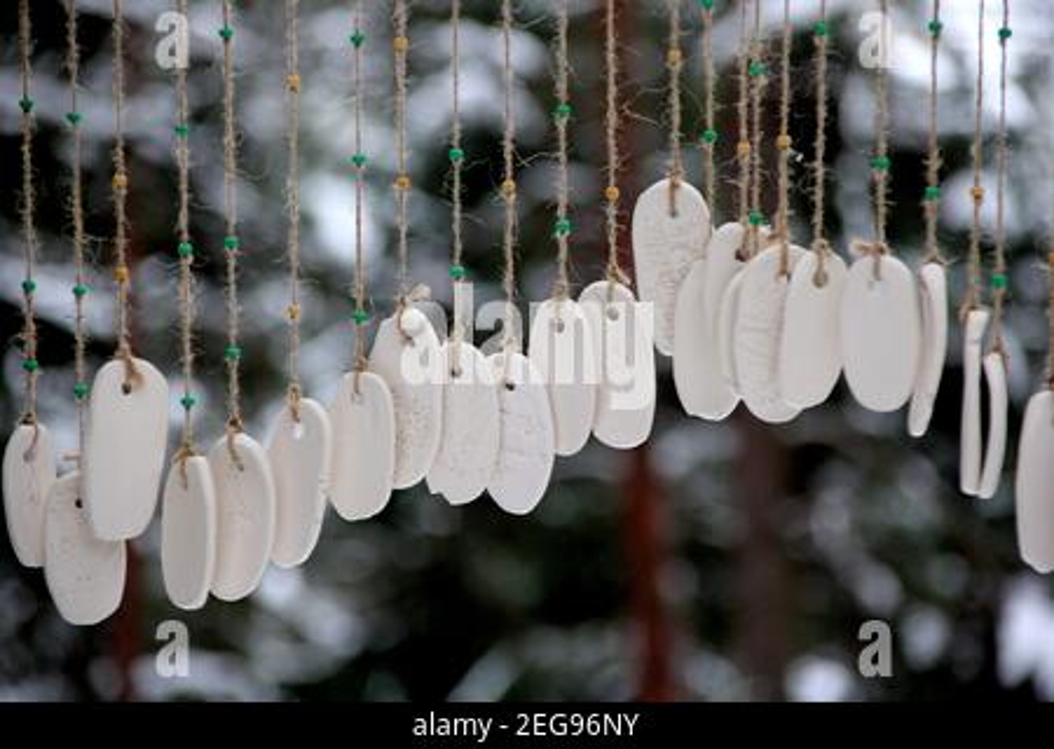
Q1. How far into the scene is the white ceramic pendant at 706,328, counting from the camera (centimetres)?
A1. roughly 88.7 cm

